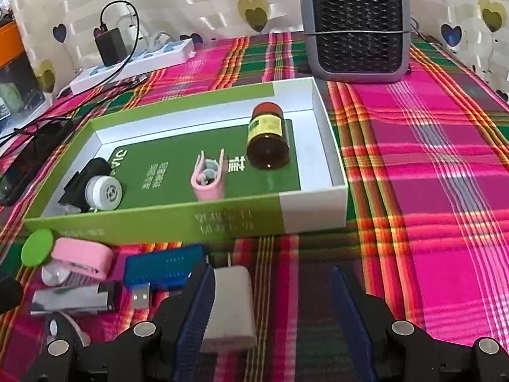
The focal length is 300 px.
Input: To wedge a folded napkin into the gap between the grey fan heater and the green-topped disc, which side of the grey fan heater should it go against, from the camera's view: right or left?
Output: Left.
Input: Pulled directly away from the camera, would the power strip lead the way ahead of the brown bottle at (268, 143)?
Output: Yes.
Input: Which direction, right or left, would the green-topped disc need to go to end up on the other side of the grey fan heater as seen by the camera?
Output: Right.
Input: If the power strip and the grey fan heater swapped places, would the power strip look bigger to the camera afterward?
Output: Yes.
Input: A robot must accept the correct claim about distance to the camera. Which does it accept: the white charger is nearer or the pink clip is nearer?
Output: The white charger is nearer.
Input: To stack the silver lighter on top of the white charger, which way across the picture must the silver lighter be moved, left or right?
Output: Right.
